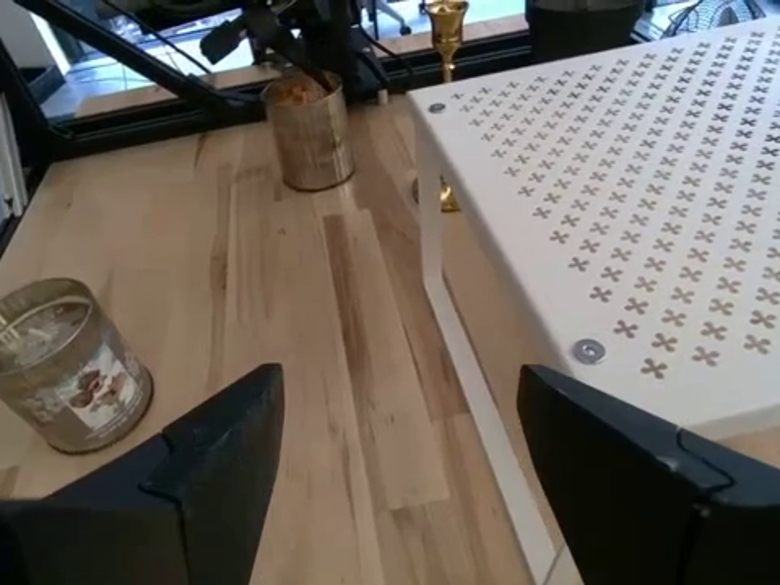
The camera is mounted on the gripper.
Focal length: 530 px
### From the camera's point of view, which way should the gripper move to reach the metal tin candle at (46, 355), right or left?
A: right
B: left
B

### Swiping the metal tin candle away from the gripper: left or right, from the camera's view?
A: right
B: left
B

